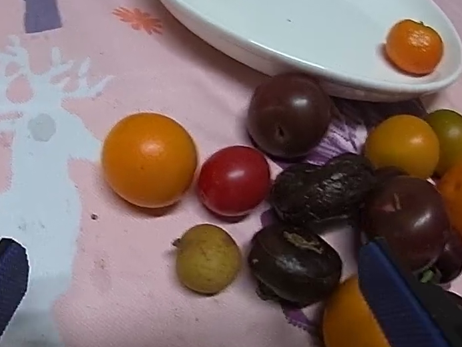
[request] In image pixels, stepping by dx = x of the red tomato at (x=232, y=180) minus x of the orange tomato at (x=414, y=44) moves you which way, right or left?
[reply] left
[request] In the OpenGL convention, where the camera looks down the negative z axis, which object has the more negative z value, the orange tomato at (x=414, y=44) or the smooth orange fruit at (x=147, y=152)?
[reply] the orange tomato
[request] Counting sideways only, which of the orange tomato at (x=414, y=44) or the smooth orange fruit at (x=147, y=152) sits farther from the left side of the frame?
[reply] the orange tomato
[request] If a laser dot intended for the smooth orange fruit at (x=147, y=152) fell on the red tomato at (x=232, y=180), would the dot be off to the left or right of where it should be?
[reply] right
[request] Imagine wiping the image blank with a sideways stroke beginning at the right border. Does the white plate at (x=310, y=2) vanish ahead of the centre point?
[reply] yes
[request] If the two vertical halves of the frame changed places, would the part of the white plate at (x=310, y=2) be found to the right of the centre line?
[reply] no
